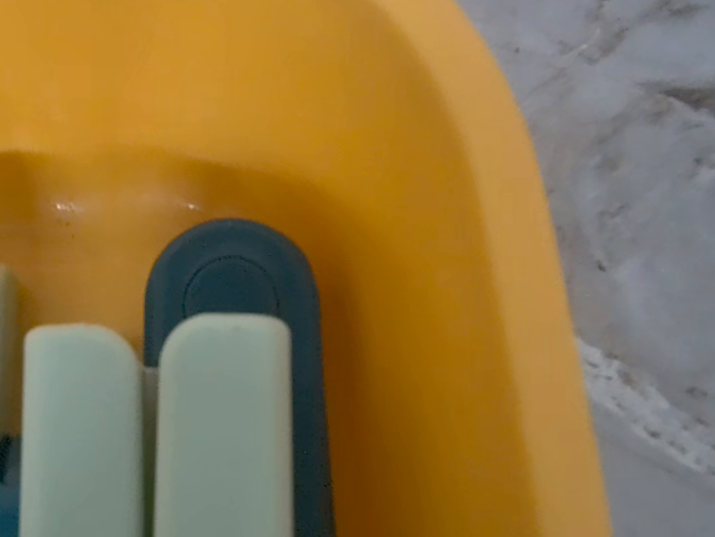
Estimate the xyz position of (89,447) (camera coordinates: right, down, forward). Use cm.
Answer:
(-3.4, 2.1, 7.8)

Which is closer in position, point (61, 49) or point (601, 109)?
point (61, 49)

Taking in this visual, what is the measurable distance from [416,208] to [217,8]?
4.0 cm

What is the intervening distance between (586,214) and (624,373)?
33 millimetres

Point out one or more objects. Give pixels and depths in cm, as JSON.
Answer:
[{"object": "mint pliers", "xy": [223, 491], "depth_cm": 8.2}]

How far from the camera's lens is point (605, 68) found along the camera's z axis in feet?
0.603

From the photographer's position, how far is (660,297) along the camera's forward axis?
6.77 inches

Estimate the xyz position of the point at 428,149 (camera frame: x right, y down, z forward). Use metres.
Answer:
(0.007, -0.014, 0.093)

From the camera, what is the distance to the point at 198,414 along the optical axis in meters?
0.083

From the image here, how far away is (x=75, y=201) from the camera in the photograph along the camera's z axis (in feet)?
0.444

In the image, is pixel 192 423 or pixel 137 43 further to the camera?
pixel 137 43

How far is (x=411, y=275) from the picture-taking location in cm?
10.3

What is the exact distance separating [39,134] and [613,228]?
12.7cm

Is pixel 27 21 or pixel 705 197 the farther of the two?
pixel 705 197

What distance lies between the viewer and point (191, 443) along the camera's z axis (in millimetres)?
82

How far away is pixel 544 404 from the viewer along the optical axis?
0.081m

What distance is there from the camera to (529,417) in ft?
0.263

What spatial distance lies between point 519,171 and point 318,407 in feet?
0.149
